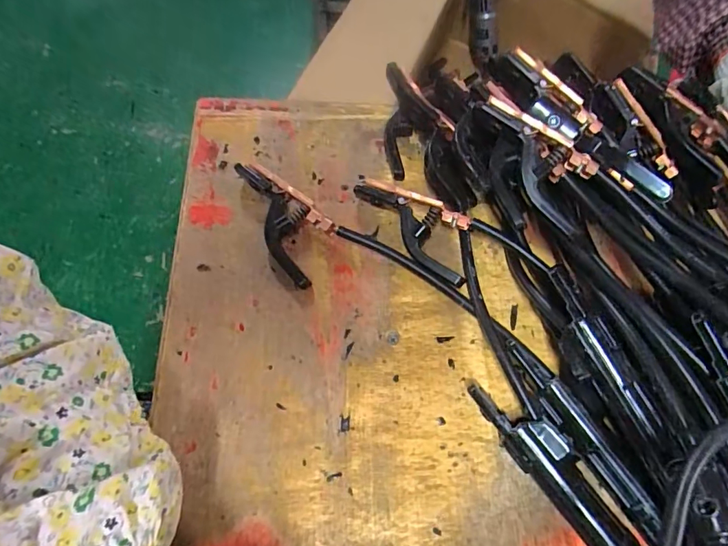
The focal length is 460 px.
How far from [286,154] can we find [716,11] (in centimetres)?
43.9

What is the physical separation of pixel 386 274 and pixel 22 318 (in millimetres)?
231

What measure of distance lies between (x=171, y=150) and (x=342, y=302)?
1.098 metres

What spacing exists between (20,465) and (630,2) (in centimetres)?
105.5

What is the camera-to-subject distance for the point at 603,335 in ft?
0.965

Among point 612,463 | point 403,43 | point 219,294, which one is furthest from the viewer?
point 403,43

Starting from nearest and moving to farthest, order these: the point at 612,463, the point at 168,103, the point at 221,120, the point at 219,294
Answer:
1. the point at 612,463
2. the point at 219,294
3. the point at 221,120
4. the point at 168,103

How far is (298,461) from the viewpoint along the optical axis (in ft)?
1.060

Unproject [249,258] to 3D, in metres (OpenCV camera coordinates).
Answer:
(-0.091, -0.012, 0.379)

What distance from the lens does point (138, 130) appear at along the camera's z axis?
128.7cm

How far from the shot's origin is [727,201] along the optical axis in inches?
15.81

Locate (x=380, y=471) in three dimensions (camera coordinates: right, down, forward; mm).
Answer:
(12, 139, 321)

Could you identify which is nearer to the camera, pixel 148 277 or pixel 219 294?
pixel 219 294

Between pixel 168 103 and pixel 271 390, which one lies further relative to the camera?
pixel 168 103

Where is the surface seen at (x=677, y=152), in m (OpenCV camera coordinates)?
(0.261, -0.100, 0.357)

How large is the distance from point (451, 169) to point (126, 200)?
1098mm

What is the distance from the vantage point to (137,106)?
129.1 centimetres

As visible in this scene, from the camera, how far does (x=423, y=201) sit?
0.373 meters

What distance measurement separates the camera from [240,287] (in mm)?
370

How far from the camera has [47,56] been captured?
128.2 cm

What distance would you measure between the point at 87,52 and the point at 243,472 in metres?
1.338

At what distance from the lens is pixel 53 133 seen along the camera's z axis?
4.155 feet

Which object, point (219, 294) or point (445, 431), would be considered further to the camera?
point (219, 294)
